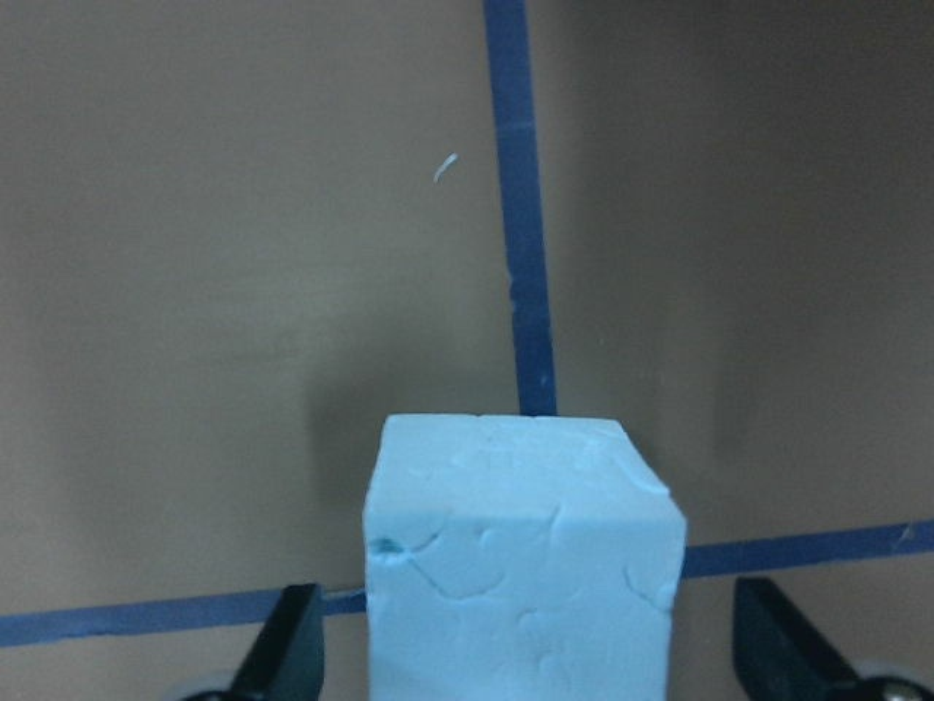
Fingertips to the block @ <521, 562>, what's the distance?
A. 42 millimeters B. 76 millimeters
A
